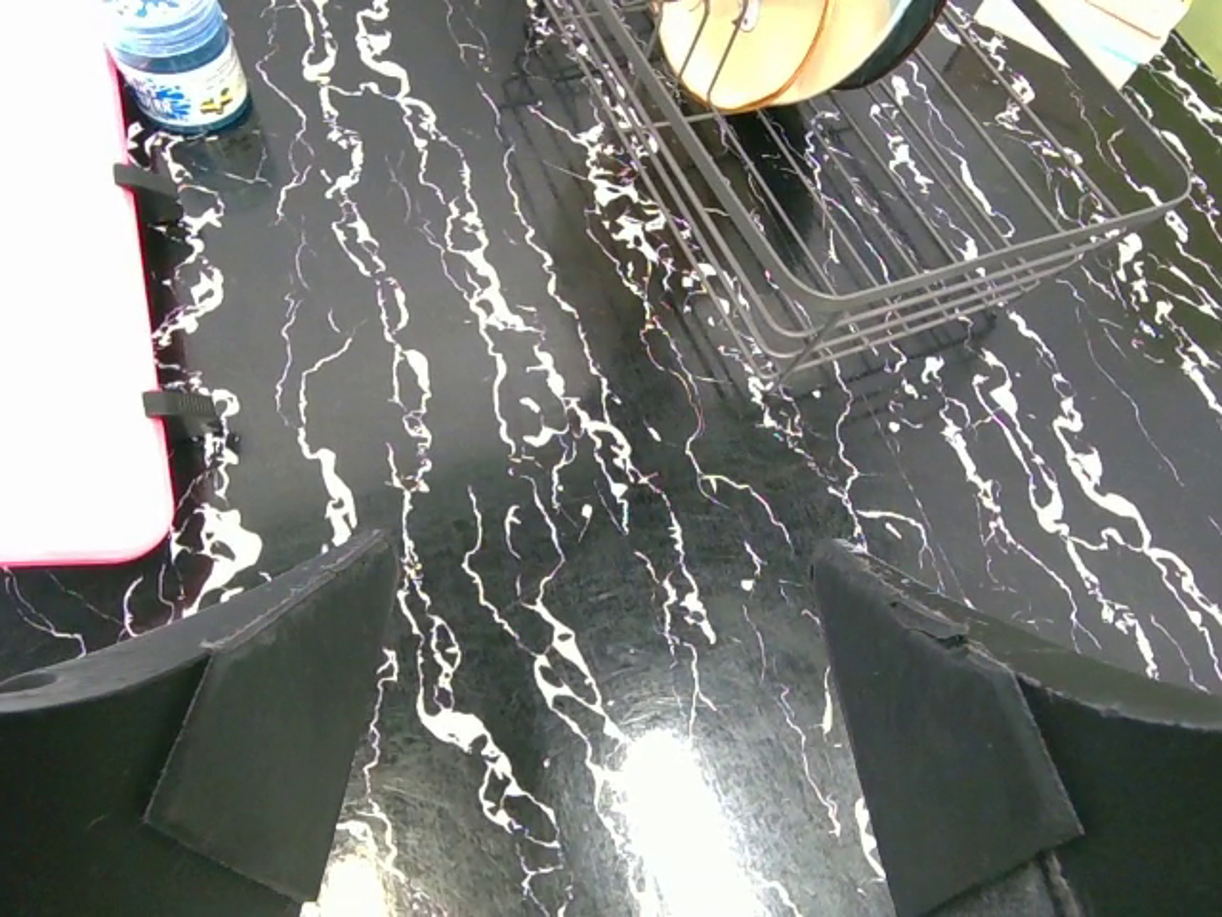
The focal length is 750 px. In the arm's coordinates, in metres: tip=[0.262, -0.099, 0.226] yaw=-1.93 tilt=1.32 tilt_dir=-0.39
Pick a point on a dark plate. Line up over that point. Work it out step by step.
Dark plate: pixel (902, 46)
Going straight down, the gripper lands at: (546, 712)
Error right in the picture ≈ 0.184 m
Error up in the picture ≈ 0.360 m
Picture right, in the arm's axes = (cos(yaw), sin(yaw)) = (cos(-1.93), sin(-1.93)) = (-0.352, -0.936)
Picture up, in the arm's axes = (-sin(yaw), cos(yaw)) = (0.936, -0.352)
Move = error right × picture right + error up × picture up = 0.184 × (-0.352, -0.936) + 0.360 × (0.936, -0.352) = (0.272, -0.299) m
Target = tip + move = (0.262, -0.099) + (0.272, -0.299) = (0.534, -0.398) m
Length of the move = √(0.272² + (-0.299)²) = 0.404 m
Lined up before moving (within 0.02 m)? 0.404 ≥ 0.02, so no
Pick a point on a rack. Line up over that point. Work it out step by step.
Rack: pixel (833, 220)
Going straight down, the gripper lands at: (546, 712)
Error right in the picture ≈ 0.175 m
Error up in the picture ≈ 0.314 m
Picture right, in the arm's axes = (cos(yaw), sin(yaw)) = (cos(-1.93), sin(-1.93)) = (-0.352, -0.936)
Picture up, in the arm's axes = (-sin(yaw), cos(yaw)) = (0.936, -0.352)
Move = error right × picture right + error up × picture up = 0.175 × (-0.352, -0.936) + 0.314 × (0.936, -0.352) = (0.232, -0.274) m
Target = tip + move = (0.262, -0.099) + (0.232, -0.274) = (0.494, -0.373) m
Length of the move = √(0.232² + (-0.274)²) = 0.359 m
Lined up before moving (within 0.02 m)? 0.359 ≥ 0.02, so no
